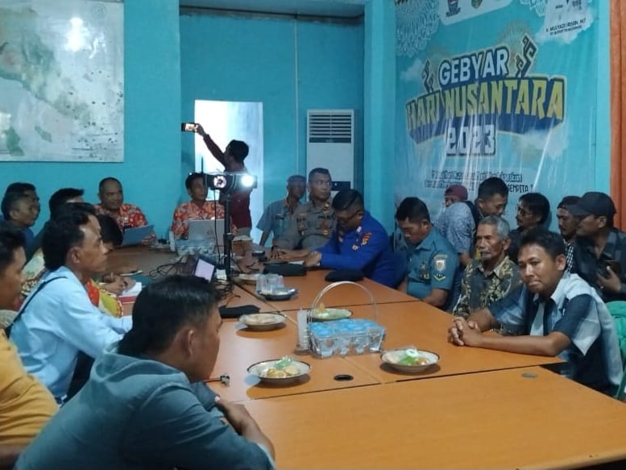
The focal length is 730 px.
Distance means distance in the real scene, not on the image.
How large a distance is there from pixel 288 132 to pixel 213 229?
9.15ft

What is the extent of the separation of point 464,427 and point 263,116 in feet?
20.1

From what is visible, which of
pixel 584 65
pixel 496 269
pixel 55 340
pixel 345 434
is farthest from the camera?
pixel 584 65

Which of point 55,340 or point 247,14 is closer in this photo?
point 55,340

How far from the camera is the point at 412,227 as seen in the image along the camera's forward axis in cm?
413

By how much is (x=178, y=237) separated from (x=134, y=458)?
13.7 ft

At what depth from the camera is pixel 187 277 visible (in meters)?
1.76

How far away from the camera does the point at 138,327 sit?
63.7 inches

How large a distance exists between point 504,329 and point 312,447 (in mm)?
1512

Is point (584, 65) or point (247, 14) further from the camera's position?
point (247, 14)

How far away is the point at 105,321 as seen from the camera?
2.58 meters

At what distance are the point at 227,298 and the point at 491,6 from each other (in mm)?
3163

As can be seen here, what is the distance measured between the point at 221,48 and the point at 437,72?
247 centimetres

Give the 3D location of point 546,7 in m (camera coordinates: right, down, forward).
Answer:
(1.54, -1.50, 4.77)

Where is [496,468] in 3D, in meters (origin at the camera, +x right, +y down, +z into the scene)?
(0.42, 0.54, 1.66)

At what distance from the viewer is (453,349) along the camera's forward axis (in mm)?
2724

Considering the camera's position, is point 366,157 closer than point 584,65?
No

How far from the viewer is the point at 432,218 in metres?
6.38

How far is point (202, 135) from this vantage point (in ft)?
22.8

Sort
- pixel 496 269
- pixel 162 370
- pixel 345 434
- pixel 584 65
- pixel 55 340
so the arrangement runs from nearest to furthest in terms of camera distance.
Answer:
pixel 162 370 < pixel 345 434 < pixel 55 340 < pixel 496 269 < pixel 584 65

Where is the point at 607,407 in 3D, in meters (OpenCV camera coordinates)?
(0.84, 0.49, 2.05)

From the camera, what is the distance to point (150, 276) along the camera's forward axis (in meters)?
4.34

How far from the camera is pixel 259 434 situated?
181 centimetres
